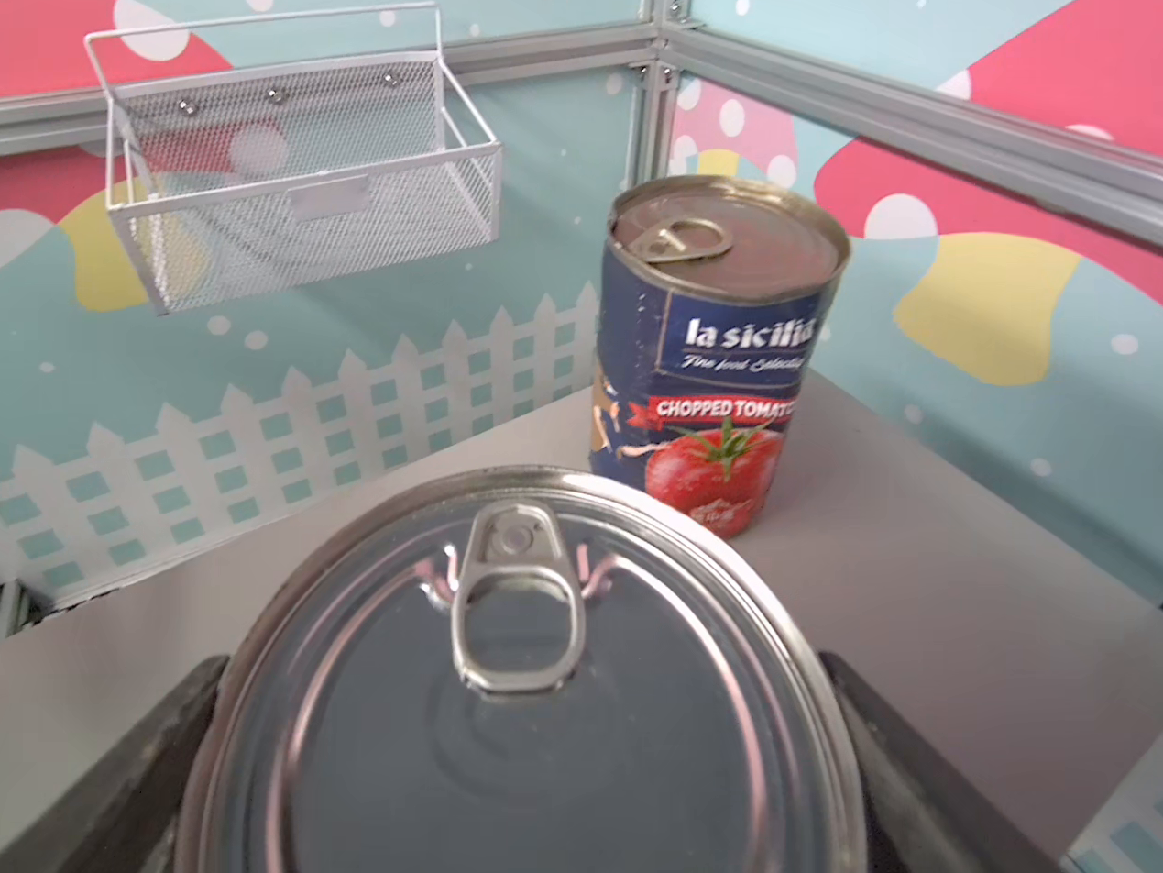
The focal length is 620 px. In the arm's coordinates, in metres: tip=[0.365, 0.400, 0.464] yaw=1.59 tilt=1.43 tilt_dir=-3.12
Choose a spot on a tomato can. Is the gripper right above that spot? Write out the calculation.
Tomato can: pixel (528, 714)
Going straight down, the gripper lands at: (516, 700)
Error right in the picture ≈ 0.002 m
Error up in the picture ≈ -0.007 m
Picture right, in the arm's axes = (cos(yaw), sin(yaw)) = (cos(1.59), sin(1.59)) = (-0.019, 1.000)
Picture up, in the arm's axes = (-sin(yaw), cos(yaw)) = (-1.000, -0.019)
Move = error right × picture right + error up × picture up = 0.002 × (-0.019, 1.000) + (-0.007) × (-1.000, -0.019) = (0.007, 0.002) m
Goal = tip + move = (0.365, 0.400) + (0.007, 0.002) = (0.372, 0.402) m
Length of the move = √(0.007² + 0.002²) = 0.007 m
Lined up (within 0.02 m)? 0.007 < 0.02, so yes
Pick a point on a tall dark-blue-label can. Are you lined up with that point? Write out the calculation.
Tall dark-blue-label can: pixel (723, 252)
Going straight down, the gripper lands at: (516, 700)
Error right in the picture ≈ 0.062 m
Error up in the picture ≈ 0.121 m
Picture right, in the arm's axes = (cos(yaw), sin(yaw)) = (cos(1.59), sin(1.59)) = (-0.019, 1.000)
Picture up, in the arm's axes = (-sin(yaw), cos(yaw)) = (-1.000, -0.019)
Move = error right × picture right + error up × picture up = 0.062 × (-0.019, 1.000) + 0.121 × (-1.000, -0.019) = (-0.122, 0.060) m
Goal = tip + move = (0.365, 0.400) + (-0.122, 0.060) = (0.243, 0.460) m
Length of the move = √((-0.122)² + 0.060²) = 0.136 m
Lined up (within 0.02 m)? 0.136 ≥ 0.02, so no
